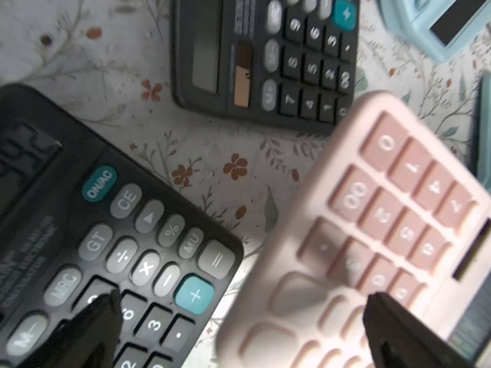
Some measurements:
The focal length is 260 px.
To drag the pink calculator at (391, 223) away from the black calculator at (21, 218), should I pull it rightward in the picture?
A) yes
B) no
A)
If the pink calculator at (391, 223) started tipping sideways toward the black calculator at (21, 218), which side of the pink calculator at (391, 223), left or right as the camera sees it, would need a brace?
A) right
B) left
B)
